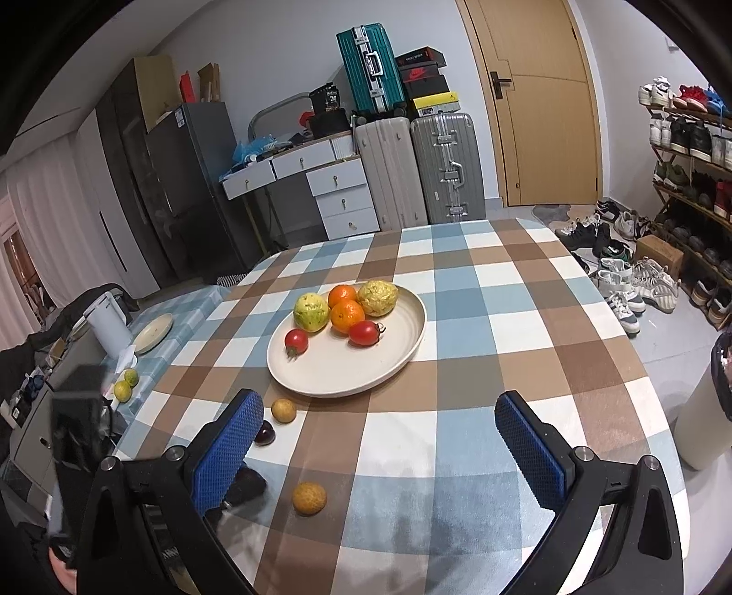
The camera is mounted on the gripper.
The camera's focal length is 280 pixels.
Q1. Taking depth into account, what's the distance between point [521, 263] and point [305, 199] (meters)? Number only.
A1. 1.994

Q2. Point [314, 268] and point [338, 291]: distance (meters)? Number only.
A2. 0.208

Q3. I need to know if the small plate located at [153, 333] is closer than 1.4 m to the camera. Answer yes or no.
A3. Yes

